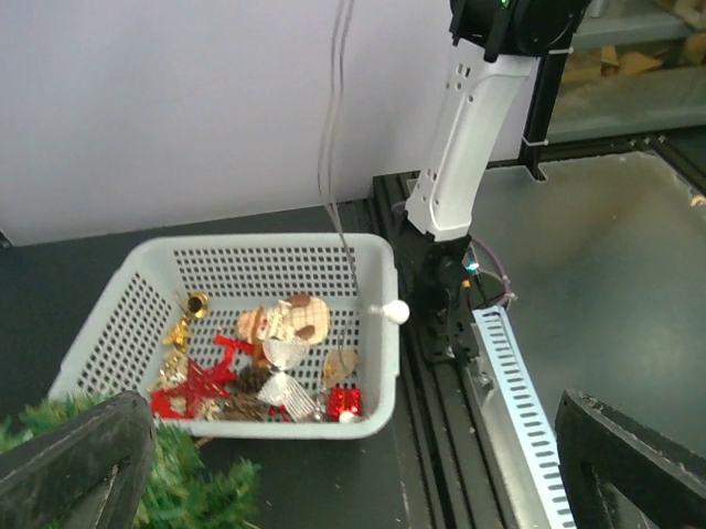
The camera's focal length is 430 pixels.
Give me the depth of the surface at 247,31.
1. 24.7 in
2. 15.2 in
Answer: 1.
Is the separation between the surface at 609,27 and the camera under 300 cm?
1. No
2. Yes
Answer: 2.
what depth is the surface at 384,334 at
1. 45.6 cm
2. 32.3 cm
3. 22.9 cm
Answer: 1.
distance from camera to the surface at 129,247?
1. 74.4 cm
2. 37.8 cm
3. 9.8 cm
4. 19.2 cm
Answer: 1.
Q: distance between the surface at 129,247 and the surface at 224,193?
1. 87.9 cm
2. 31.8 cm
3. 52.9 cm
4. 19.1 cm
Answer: 4.
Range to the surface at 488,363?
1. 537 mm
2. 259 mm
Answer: 1.
